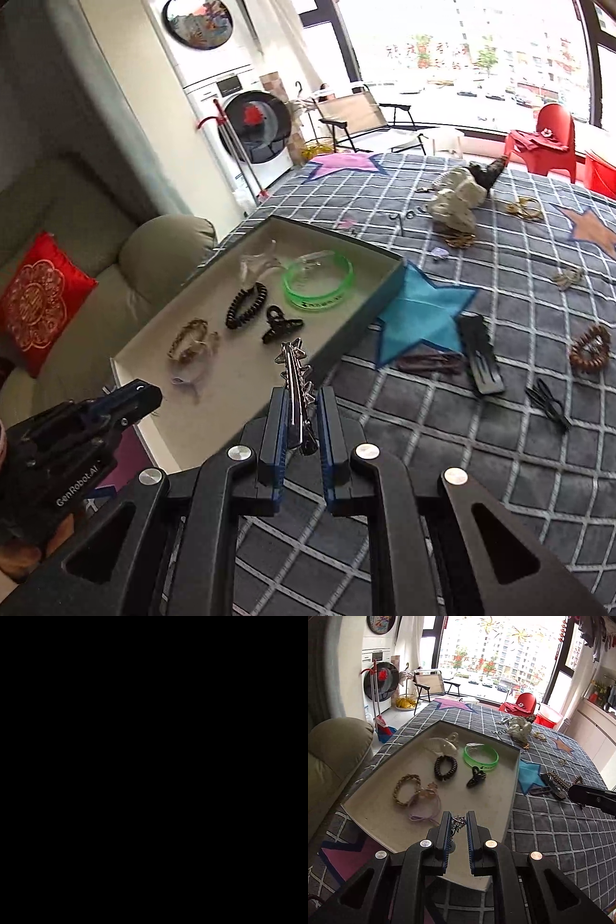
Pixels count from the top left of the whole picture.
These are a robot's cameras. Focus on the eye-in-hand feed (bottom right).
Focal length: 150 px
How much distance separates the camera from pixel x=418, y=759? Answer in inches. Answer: 10.8 inches
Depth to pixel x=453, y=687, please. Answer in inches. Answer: 66.4 inches
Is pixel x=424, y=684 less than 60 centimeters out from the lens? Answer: no
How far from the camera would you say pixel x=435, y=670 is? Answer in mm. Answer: 1509 millimeters
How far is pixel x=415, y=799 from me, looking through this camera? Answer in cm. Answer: 21.0 centimeters
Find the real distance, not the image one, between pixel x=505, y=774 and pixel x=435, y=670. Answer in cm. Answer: 180.7 centimeters
